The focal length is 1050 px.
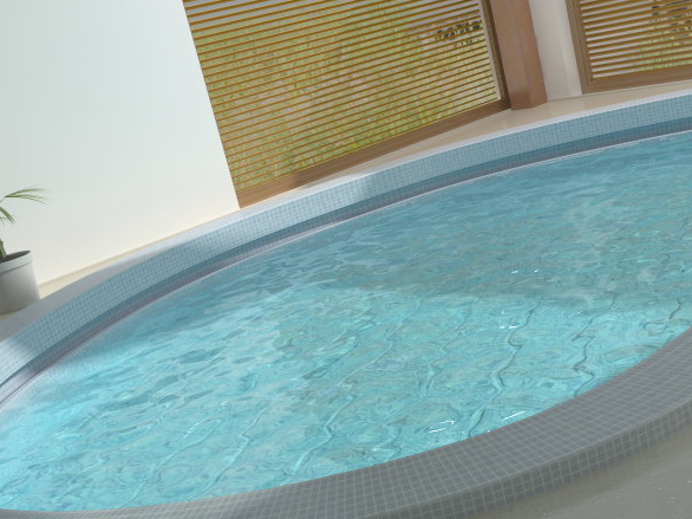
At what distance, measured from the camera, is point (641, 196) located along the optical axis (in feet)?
24.5

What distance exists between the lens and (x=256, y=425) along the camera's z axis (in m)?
4.87

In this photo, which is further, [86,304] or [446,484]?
[86,304]

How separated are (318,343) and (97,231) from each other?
3.47 metres

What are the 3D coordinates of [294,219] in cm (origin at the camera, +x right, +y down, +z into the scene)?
(-44, -34, 907)

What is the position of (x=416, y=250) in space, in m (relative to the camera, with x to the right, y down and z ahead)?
(0.51, -0.07, 7.58)

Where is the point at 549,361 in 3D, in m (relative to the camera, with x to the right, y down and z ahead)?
(0.93, 0.46, 4.74)

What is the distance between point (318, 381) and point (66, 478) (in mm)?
1293

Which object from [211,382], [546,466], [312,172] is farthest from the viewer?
[312,172]

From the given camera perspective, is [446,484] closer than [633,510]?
No

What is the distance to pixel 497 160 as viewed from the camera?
9.92 meters

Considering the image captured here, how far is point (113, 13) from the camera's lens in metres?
8.84

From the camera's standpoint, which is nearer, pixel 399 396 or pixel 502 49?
pixel 399 396

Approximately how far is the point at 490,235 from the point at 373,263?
856 millimetres

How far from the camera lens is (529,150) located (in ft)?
32.2

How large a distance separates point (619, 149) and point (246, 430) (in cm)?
581

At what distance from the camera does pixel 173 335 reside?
6916mm

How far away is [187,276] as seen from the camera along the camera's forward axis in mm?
8458

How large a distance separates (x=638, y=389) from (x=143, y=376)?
353 cm

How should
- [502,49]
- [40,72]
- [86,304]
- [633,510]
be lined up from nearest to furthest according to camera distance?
[633,510] → [86,304] → [40,72] → [502,49]

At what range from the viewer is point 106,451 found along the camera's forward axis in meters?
5.04

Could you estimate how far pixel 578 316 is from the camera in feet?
17.2

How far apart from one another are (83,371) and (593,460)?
4268mm
